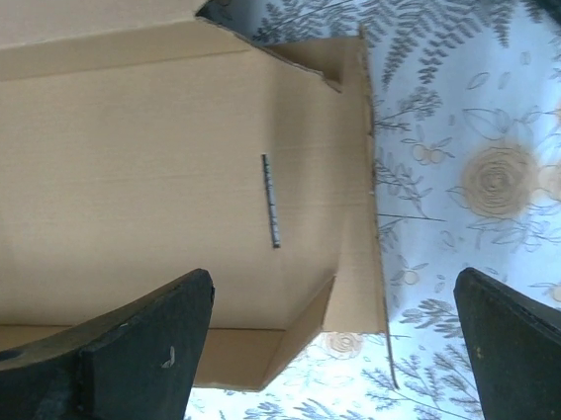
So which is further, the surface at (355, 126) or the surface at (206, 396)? The surface at (206, 396)
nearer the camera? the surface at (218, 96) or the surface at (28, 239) The surface at (218, 96)
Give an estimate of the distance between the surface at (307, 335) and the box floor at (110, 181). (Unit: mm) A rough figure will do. 169 mm
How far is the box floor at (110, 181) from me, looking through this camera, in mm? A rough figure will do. 306 mm
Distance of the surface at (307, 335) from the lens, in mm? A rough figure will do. 252 mm
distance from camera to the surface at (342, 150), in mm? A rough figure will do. 254 mm
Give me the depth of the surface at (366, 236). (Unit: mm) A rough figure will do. 260 mm
